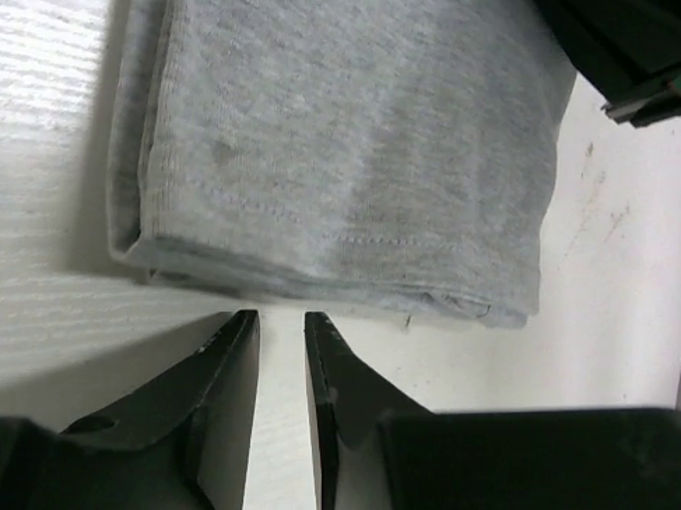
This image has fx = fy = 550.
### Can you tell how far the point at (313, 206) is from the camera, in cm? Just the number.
14.7

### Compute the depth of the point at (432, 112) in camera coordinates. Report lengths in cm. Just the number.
17.7

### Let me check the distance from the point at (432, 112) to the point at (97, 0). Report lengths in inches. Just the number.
4.1

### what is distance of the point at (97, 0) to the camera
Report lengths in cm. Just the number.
11.0

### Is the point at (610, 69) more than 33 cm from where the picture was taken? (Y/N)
N

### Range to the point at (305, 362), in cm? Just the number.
16.5

